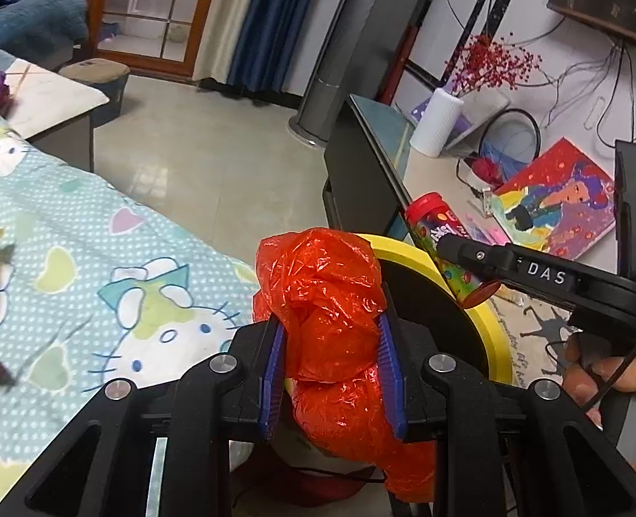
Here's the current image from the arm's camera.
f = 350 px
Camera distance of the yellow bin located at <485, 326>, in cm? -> 38.2 cm
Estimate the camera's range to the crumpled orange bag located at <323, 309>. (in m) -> 0.105 m
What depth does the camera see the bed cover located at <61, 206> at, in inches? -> 8.8 in
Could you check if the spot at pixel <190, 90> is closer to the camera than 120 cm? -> no
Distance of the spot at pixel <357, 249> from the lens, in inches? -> 4.6 in
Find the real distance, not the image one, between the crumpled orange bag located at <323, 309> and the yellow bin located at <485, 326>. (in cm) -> 34.8 cm
